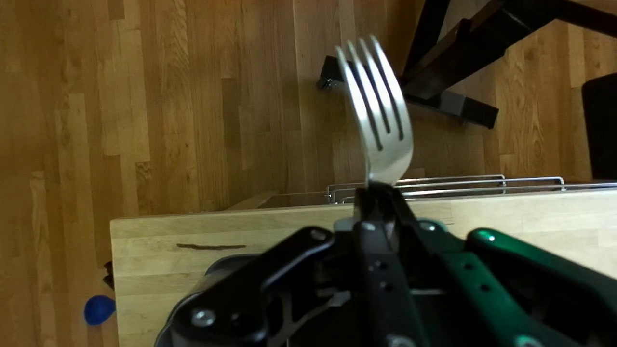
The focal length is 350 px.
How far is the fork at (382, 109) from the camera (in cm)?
15.4
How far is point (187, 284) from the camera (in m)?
0.424
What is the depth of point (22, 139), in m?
1.328
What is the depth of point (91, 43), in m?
1.323
